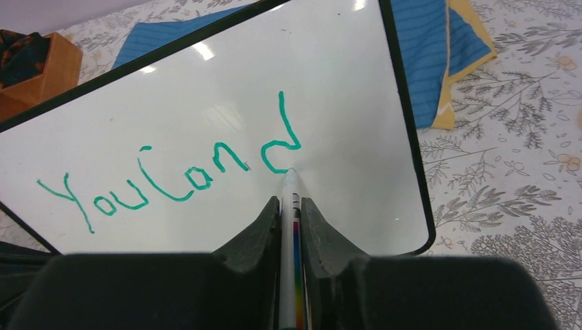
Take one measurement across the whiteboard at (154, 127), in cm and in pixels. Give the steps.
Actual size ≈ 25.1 cm
Endpoints: (13, 127), (412, 127)
Size in pixels = 412 − 13 = 399 px
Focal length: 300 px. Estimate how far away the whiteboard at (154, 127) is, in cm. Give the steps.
Depth = focal length × actual size / size in pixels = 300 × 25.1 / 399 = 18.9 cm
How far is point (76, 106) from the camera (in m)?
0.18
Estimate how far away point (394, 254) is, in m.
0.24
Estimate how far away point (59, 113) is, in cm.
18.1
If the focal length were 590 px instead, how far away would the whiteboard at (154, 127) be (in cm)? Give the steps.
Depth = focal length × actual size / size in pixels = 590 × 25.1 / 399 = 37.1 cm
